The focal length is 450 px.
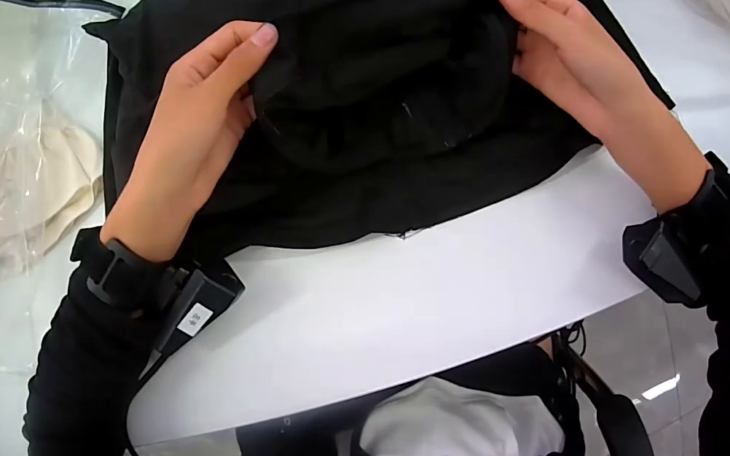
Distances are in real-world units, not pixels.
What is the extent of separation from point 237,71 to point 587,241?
0.803 feet

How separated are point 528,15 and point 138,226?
0.788ft

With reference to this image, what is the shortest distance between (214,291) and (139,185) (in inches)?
3.03

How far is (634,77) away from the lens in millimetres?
215

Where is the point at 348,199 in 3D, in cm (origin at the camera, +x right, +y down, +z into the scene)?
(-1.1, -1.8, 28.4)

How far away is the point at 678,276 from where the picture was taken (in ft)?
0.771

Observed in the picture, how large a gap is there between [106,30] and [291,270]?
23.5 cm

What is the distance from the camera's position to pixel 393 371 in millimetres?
286

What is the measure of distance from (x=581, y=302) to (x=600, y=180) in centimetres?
8.6

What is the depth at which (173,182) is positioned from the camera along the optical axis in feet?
0.722

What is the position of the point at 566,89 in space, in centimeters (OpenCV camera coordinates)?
(12.6, -8.8, 25.1)

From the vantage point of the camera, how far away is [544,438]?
0.371m

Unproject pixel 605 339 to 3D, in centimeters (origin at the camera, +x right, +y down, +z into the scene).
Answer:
(62.3, 27.3, 100.7)

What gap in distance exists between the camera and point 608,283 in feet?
0.919

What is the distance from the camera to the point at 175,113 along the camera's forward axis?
0.218 m

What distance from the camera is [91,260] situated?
0.221 m

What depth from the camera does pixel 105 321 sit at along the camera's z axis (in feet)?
0.747
